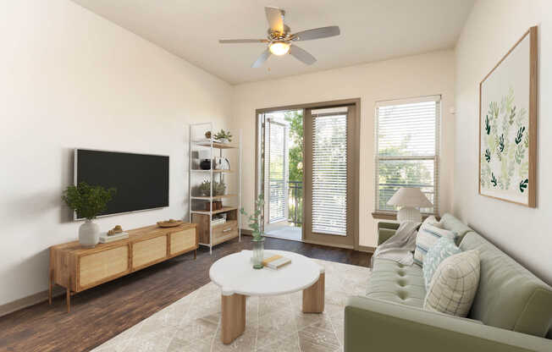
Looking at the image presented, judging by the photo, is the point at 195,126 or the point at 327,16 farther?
the point at 195,126

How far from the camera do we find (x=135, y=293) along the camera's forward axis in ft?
8.56

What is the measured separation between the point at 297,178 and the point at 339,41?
14.8ft

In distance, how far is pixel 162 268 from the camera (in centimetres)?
328

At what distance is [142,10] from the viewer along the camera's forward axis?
2.79 m

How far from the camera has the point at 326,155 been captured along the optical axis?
447cm

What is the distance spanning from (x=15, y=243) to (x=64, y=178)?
66cm

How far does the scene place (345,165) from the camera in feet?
14.2

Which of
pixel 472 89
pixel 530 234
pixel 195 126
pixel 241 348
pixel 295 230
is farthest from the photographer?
pixel 295 230

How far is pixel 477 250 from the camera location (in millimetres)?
1426

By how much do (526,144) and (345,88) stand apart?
121 inches

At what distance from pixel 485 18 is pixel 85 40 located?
380cm

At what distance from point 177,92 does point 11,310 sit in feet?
9.84

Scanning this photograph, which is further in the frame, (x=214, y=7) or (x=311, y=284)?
(x=214, y=7)

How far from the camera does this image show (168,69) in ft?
12.3

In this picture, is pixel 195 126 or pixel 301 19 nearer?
pixel 301 19

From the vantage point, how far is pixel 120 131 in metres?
3.11

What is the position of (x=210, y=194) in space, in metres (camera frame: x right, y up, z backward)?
(-1.01, -0.28, -4.06)

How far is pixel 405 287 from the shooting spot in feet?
6.12

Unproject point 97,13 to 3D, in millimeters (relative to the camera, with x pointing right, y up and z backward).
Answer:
(-1902, 1739, -2820)

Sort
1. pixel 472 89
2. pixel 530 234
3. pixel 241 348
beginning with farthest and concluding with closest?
pixel 472 89 > pixel 241 348 > pixel 530 234

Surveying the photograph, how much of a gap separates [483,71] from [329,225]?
2.92 metres

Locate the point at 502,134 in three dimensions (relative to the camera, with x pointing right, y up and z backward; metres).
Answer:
(1.48, 0.27, -1.73)
